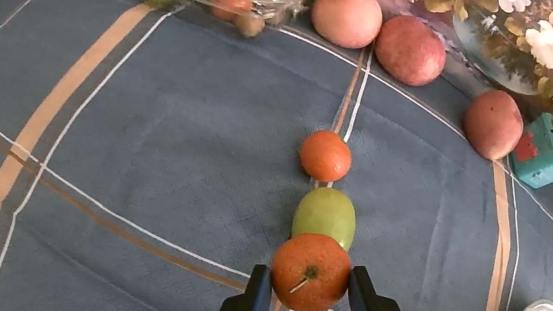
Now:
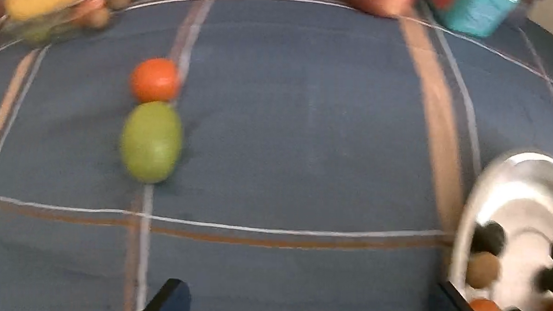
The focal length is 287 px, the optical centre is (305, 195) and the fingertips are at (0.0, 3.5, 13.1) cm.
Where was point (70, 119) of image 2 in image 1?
[202, 138]
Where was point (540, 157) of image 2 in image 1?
[549, 307]
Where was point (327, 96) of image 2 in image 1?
[444, 229]
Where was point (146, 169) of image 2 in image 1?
[327, 262]
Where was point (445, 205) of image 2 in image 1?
out of view
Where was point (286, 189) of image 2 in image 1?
[408, 303]
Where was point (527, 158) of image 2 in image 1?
[542, 307]
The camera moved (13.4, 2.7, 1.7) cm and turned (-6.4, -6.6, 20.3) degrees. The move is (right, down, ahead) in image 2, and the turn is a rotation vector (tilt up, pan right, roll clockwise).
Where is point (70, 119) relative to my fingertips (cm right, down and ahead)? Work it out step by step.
Same point in image 1: (202, 138)
Lens distortion: too large to triangulate
Depth by eye: about 17.4 cm
Right of the camera: about -19.7 cm
Down from the camera: about -6.4 cm
From the fingertips = (right, down, depth) - fingertips = (-19.7, -6.4, 17.4) - (0.0, 3.5, 13.1) = (-19.7, -9.9, 4.3) cm
If I closed now, would that point be between the fingertips? no
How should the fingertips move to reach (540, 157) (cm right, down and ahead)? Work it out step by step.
Same point in image 1: (549, 307)
Lens distortion: too large to triangulate
Depth by eye: about 18.1 cm
Right of the camera: about 19.9 cm
Down from the camera: about -3.2 cm
From the fingertips = (right, down, depth) - fingertips = (19.9, -3.2, 18.1) - (0.0, 3.5, 13.1) = (19.9, -6.7, 5.0) cm
If I closed now, would that point be between the fingertips? no
